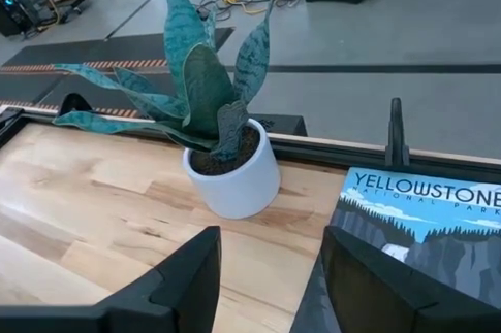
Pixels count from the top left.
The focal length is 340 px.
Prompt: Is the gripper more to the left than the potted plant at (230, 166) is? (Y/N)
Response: N

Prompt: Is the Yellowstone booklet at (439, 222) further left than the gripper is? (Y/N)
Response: N

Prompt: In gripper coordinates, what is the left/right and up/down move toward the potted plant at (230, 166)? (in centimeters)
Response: The sideways and vertical offset from the gripper's axis to the potted plant at (230, 166) is 2.1 centimeters left and 4.9 centimeters down.

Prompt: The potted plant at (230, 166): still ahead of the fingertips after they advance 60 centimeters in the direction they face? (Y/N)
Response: N

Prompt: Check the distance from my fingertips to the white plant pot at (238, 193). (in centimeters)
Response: Around 25.7 centimeters to the white plant pot at (238, 193).

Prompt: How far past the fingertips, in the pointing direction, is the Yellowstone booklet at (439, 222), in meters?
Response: 0.193 meters from the fingertips.

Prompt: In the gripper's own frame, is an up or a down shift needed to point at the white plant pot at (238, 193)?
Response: In the tool frame, pointing straight at the white plant pot at (238, 193) requires the gripper to move down.

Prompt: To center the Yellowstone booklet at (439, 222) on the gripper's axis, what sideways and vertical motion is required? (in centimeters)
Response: Aligning the claw with the Yellowstone booklet at (439, 222) in the tool frame takes 18.0 centimeters right and 8.8 centimeters down.

